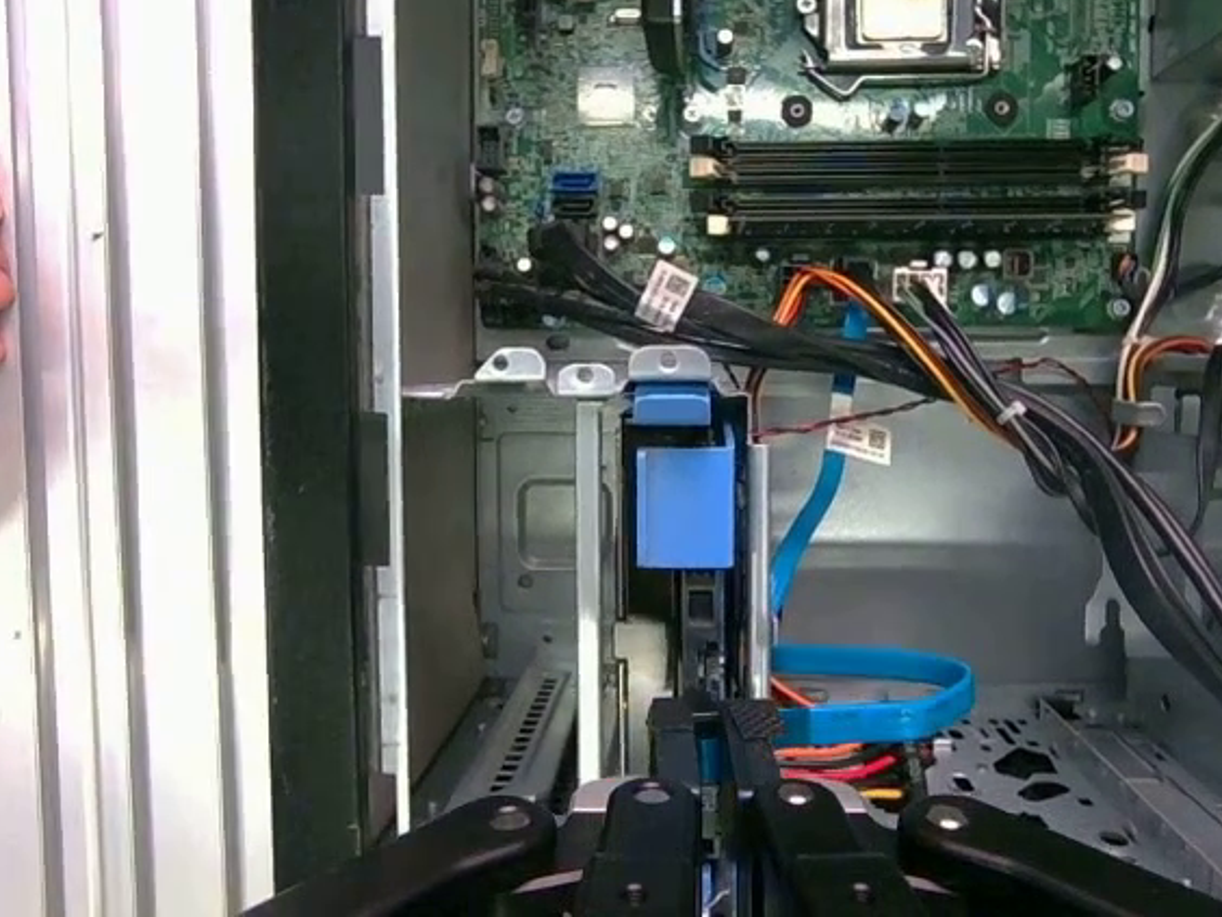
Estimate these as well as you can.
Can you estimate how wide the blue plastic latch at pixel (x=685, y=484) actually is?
22 mm

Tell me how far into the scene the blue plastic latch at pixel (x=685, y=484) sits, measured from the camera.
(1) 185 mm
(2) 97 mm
(1)

